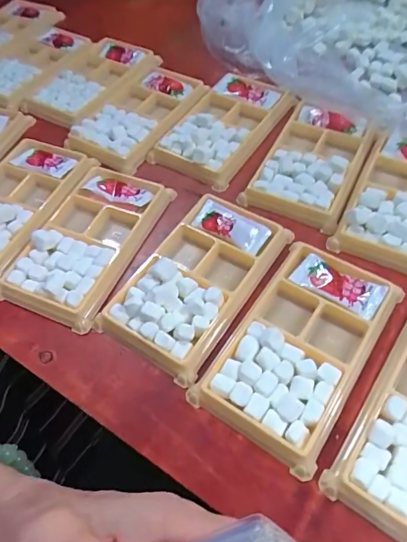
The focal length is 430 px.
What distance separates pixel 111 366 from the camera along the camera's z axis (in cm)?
26.9

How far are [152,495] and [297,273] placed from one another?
16.8cm

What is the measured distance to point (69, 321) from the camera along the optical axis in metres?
0.286

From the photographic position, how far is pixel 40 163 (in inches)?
14.55

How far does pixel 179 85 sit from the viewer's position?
435 millimetres

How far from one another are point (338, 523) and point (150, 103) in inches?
14.90

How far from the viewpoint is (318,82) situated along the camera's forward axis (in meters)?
0.417

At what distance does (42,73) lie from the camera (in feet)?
1.543

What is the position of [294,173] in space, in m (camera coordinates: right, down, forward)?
(0.074, -0.079, 0.347)

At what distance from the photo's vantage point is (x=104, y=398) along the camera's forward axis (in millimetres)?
260

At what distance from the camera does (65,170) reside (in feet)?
1.192

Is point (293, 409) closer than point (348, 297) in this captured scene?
Yes

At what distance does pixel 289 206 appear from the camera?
329 mm

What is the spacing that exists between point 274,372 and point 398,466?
78 mm

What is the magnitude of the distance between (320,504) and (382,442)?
0.046m

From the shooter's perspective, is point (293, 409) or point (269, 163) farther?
point (269, 163)

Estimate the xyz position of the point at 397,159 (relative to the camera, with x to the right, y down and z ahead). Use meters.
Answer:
(0.157, -0.091, 0.347)

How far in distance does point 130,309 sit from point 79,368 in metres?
0.048

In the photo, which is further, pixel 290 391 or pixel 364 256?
pixel 364 256

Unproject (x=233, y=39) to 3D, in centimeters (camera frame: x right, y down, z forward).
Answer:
(3.5, -26.7, 49.3)

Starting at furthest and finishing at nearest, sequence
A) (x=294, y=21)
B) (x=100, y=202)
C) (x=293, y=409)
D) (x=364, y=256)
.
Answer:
(x=294, y=21)
(x=100, y=202)
(x=364, y=256)
(x=293, y=409)

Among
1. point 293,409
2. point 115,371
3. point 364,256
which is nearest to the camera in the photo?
point 293,409

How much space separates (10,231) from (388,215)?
0.929 ft
